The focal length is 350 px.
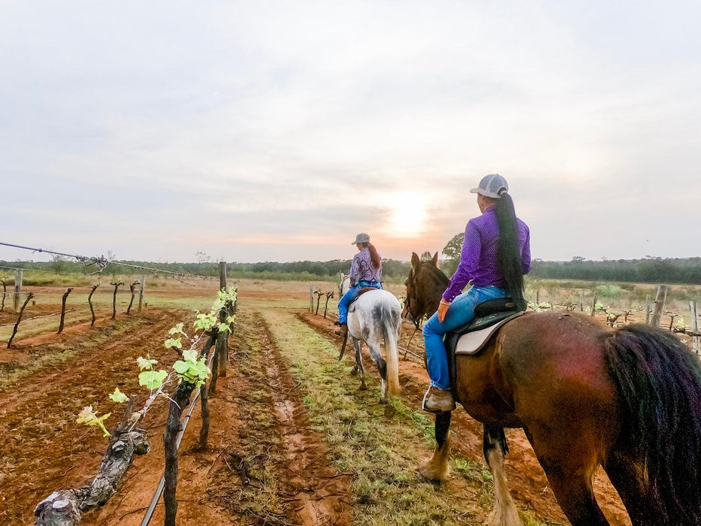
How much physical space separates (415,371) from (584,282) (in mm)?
50282

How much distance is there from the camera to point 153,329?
15117 mm

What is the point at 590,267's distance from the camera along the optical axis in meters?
63.7

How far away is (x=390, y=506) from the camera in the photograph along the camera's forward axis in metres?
3.65

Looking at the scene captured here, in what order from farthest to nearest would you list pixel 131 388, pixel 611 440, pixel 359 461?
pixel 131 388
pixel 359 461
pixel 611 440

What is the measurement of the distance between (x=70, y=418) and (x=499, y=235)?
7237 mm

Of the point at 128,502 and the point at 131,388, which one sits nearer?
the point at 128,502

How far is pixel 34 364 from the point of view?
895cm

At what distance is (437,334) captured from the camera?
353 centimetres

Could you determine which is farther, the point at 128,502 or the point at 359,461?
the point at 359,461

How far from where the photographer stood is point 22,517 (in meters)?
3.51

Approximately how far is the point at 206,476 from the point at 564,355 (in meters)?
4.04

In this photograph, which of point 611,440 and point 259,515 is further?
point 259,515

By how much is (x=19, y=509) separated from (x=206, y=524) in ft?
6.84

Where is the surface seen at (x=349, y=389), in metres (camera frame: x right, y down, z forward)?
(-0.02, 2.72, 7.55)

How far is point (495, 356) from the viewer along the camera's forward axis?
268 cm

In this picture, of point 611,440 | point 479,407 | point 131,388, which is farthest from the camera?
point 131,388

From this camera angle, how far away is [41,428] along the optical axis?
5.50 metres

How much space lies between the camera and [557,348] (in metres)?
2.24

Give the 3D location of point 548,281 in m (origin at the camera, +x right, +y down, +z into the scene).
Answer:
(26.21, 2.43, 46.50)

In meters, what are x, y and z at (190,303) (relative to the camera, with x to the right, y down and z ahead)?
(-12.43, 3.18, 27.33)

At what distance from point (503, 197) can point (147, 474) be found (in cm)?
497

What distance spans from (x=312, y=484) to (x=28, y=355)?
9.94 m
